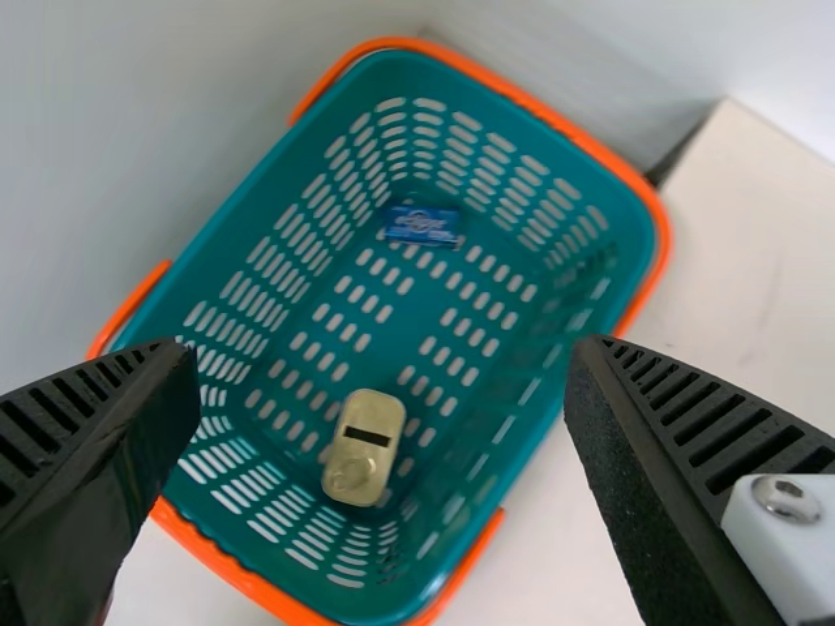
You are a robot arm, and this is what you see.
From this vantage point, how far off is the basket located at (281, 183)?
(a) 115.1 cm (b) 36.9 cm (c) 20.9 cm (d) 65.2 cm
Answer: b
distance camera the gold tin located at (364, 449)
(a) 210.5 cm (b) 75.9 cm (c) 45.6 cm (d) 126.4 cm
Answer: c
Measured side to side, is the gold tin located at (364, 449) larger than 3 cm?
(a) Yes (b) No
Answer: a
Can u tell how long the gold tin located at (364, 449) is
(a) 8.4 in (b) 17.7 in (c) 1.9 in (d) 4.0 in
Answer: d
